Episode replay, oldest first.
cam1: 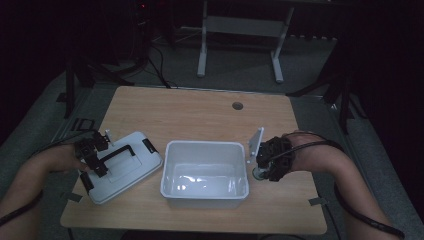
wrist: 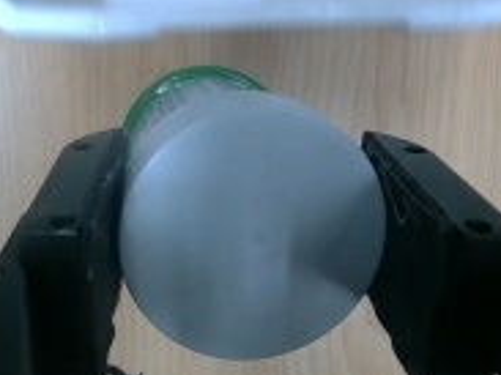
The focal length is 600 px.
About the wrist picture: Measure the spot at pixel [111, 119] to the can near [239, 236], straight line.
Around 0.204 m

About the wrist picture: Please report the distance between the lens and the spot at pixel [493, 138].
Around 0.340 m

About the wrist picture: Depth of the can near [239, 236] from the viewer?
Around 0.088 m

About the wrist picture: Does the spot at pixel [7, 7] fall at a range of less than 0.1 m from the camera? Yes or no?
No

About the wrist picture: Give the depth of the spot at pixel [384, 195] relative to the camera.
Around 0.097 m

